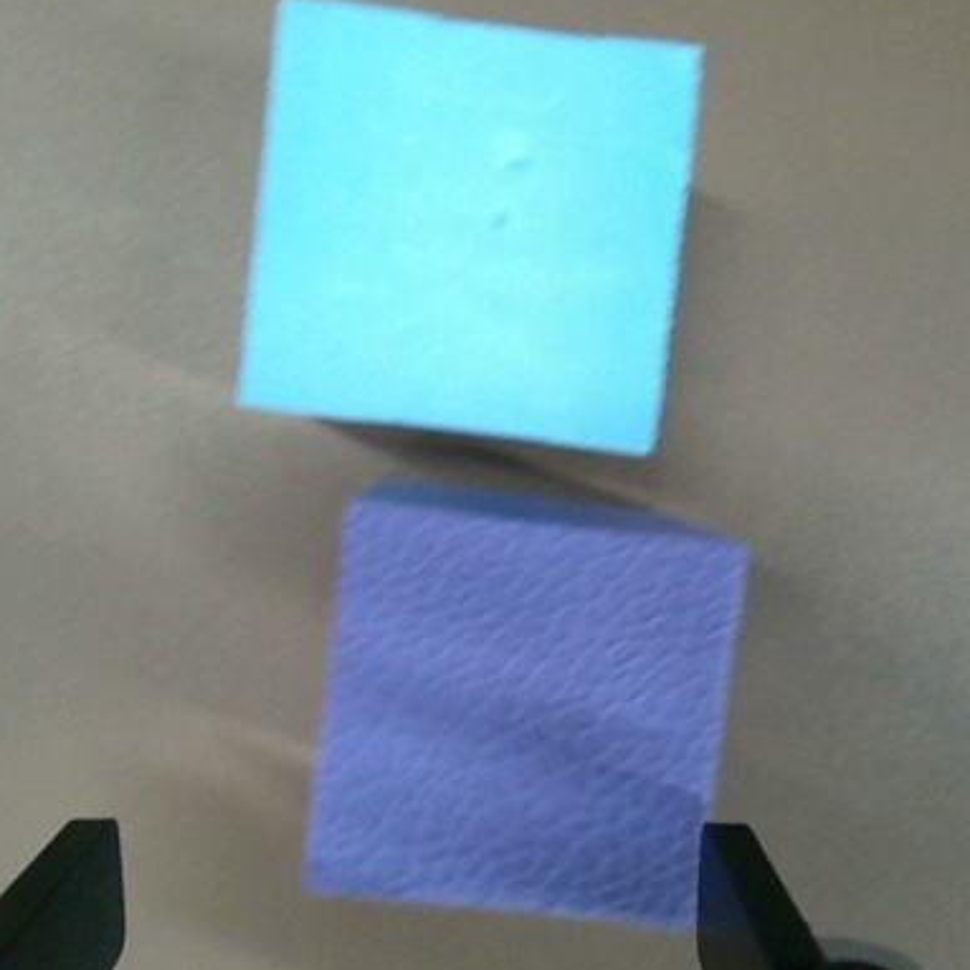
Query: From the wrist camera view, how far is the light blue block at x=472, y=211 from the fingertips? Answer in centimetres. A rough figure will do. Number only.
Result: 11
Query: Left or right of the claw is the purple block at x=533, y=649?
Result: right
